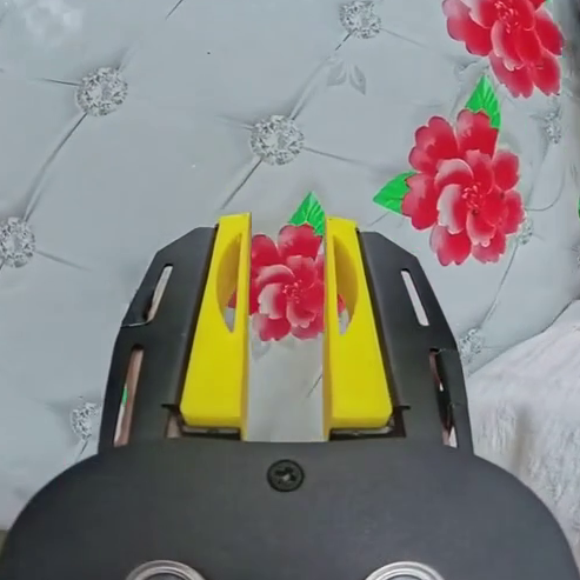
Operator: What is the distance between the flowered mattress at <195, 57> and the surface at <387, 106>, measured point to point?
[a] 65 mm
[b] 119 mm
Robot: b
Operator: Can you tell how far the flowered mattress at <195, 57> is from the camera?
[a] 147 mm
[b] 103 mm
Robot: a
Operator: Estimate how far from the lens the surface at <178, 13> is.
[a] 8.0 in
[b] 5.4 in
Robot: b
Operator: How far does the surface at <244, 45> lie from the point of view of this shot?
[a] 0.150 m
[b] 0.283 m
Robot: a
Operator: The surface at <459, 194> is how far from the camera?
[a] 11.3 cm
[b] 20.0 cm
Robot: b
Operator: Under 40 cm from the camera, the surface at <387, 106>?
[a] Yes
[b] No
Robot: a
